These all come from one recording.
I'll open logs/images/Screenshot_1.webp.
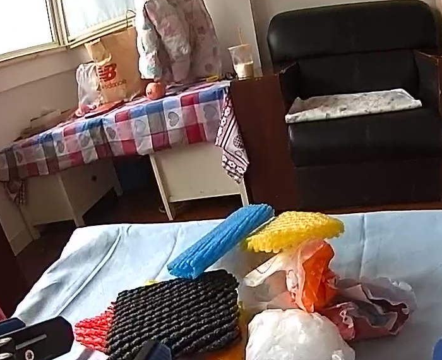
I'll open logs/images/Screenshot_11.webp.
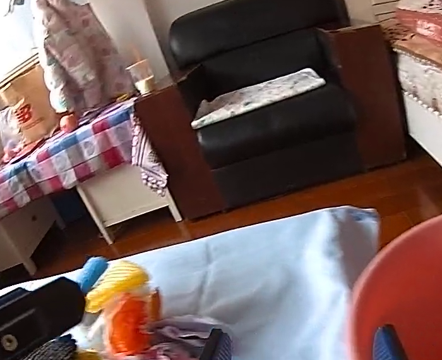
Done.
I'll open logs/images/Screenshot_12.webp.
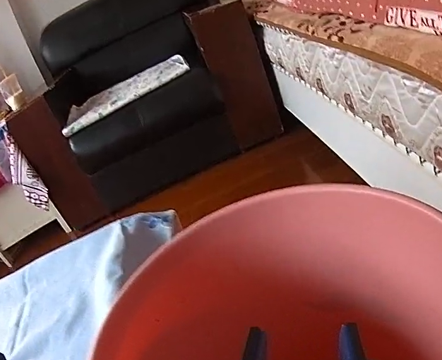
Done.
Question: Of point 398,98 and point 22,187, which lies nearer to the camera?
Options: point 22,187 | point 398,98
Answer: point 398,98

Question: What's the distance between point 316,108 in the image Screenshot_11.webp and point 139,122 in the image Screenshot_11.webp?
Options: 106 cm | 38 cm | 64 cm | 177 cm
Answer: 64 cm

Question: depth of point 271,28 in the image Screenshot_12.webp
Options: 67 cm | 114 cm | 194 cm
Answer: 114 cm

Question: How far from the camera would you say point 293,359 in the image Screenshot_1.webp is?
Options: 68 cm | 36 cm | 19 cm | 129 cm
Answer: 19 cm

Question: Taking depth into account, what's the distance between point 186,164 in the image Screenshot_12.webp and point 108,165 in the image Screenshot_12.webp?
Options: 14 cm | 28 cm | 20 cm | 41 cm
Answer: 28 cm

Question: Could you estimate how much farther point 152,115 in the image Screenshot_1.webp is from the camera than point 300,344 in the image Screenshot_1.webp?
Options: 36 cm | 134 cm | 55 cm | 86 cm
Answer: 134 cm

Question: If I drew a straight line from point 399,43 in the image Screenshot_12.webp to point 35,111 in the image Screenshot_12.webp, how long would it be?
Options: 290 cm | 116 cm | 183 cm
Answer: 116 cm

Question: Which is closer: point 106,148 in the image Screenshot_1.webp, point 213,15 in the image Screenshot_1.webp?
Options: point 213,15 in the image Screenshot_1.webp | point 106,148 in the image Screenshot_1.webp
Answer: point 106,148 in the image Screenshot_1.webp

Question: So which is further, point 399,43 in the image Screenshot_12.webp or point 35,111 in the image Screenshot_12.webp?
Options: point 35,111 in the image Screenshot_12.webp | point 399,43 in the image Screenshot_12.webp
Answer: point 35,111 in the image Screenshot_12.webp

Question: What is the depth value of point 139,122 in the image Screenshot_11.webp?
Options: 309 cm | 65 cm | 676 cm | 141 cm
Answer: 141 cm

